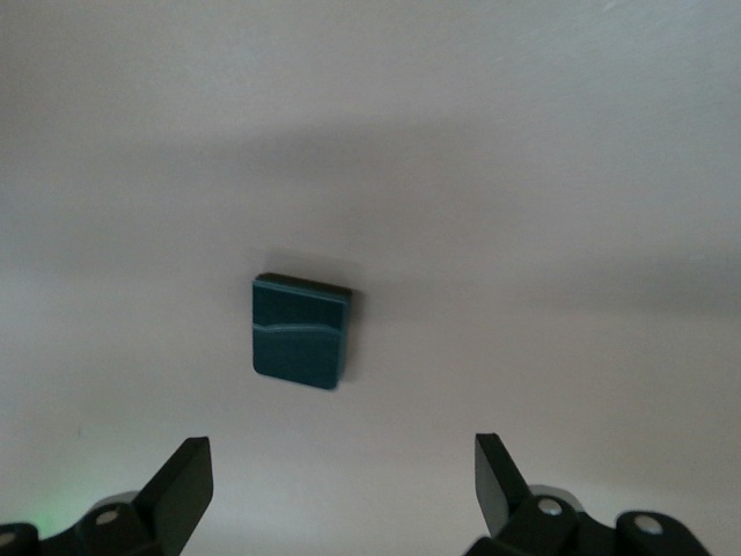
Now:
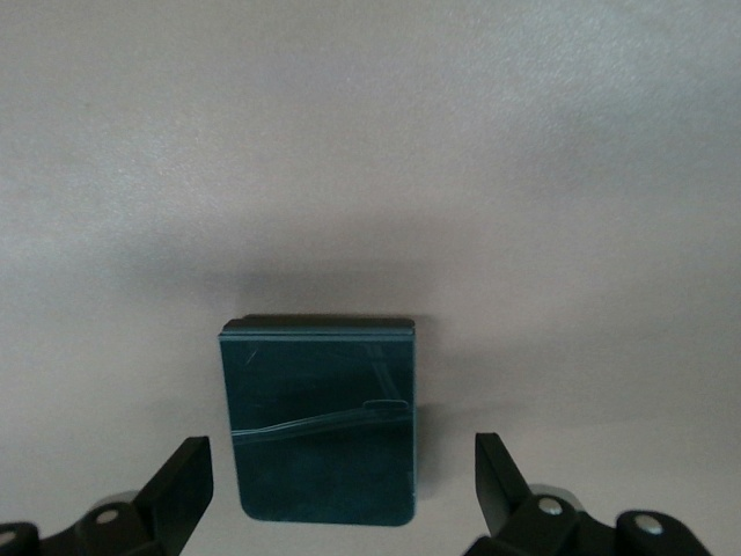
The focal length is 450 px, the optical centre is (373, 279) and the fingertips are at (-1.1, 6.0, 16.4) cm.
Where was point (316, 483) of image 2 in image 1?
[291, 361]
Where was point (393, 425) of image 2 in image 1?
[330, 341]
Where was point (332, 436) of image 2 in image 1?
[301, 340]
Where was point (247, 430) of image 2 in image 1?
[260, 329]
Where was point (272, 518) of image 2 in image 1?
[267, 374]
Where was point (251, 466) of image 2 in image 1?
[260, 348]
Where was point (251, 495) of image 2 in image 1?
[258, 361]
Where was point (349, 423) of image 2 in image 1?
[310, 335]
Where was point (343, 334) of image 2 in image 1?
[313, 294]
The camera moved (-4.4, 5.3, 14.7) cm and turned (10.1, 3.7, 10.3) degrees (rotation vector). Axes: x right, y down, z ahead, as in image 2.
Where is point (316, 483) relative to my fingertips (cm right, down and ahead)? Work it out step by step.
Same point in image 1: (291, 361)
Lens distortion: small
Without the rotation = (291, 361) rotated by (-10.1, -3.7, -10.3) degrees = (280, 465)
Disparity in x = 280 − 316 = -36 px
Pixels from centre = 280 − 373 = -93 px
Depth = (focal length × move right − pixels from centre × move ahead) ÷ disparity = (450 × (-4.4) − (-93) × 14.7) ÷ (-36) = (-1980 − (-1367.1)) ÷ (-36) = -612.9 ÷ (-36) = 17.0 cm
Right of the camera = (x − centre x) × depth ÷ focal length = (316 − 373) × 17.0 ÷ 450 = -2.2 cm
Down from the camera = (y − centre y) × depth ÷ focal length = (483 − 279) × 17.0 ÷ 450 = 7.7 cm
From the fingertips = (right, down, depth) − fingertips = (-2.2, 7.7, 17.0) − (-1.1, 6.0, 16.4) = (-1.1, 1.7, 0.6) cm
If I closed now, would that point be between the fingertips? maybe
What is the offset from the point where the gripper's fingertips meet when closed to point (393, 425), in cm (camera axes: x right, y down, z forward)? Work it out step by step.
Same point in image 1: (330, 341)
Lens distortion: small
Without the rotation = (330, 341) rotated by (-10.1, -3.7, -10.3) degrees = (318, 435)
Disparity in x = 318 − 393 = -75 px
Pixels from centre = 318 − 373 = -55 px
Depth = (focal length × move right − pixels from centre × move ahead) ÷ disparity = (450 × (-4.4) − (-55) × 14.7) ÷ (-75) = (-1980 − (-808.5)) ÷ (-75) = -1171.5 ÷ (-75) = 15.6 cm
Right of the camera = (x − centre x) × depth ÷ focal length = (393 − 373) × 15.6 ÷ 450 = 0.7 cm
Down from the camera = (y − centre y) × depth ÷ focal length = (425 − 279) × 15.6 ÷ 450 = 5.1 cm
From the fingertips = (right, down, depth) − fingertips = (0.7, 5.1, 15.6) − (-1.1, 6.0, 16.4) = (1.8, -0.9, -0.8) cm
If I closed now, would that point be between the fingertips? yes
